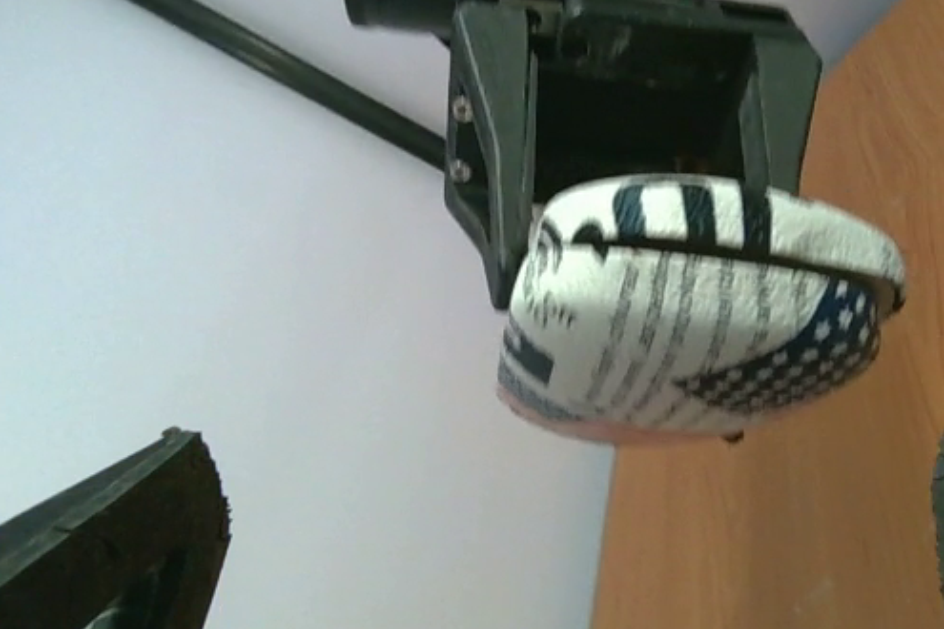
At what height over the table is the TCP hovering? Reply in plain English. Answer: The fingertips are 27.1 cm off the table.
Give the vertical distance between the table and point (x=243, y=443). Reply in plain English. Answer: Point (x=243, y=443) is 32.8 cm above the table.
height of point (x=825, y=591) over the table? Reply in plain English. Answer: Measured up from the table, point (x=825, y=591) is at 0.0 cm.
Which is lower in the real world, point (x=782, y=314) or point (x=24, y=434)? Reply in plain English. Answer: The one that's lower is point (x=782, y=314).
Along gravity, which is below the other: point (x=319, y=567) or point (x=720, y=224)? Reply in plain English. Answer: Of point (x=319, y=567) and point (x=720, y=224), point (x=319, y=567) is lower.
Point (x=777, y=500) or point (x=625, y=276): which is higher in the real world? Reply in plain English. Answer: Of point (x=777, y=500) and point (x=625, y=276), point (x=625, y=276) is higher.
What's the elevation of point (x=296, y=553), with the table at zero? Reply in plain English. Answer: Relative to the table, the height of point (x=296, y=553) is 25.1 cm.
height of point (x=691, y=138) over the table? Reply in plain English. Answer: Relative to the table, the height of point (x=691, y=138) is 24.3 cm.
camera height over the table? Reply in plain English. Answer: The lens's height over the table is 30.6 cm.
